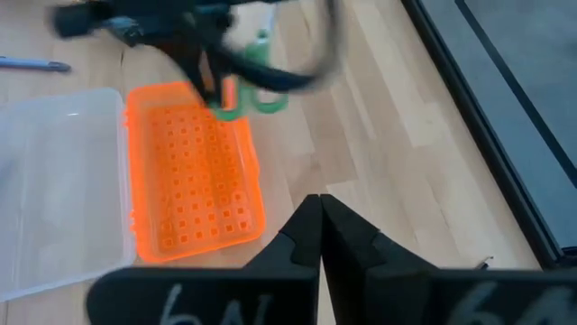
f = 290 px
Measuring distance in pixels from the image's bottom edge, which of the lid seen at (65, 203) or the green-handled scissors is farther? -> The green-handled scissors
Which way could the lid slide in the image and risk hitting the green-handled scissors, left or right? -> Right
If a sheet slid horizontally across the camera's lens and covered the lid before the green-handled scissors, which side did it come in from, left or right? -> Left
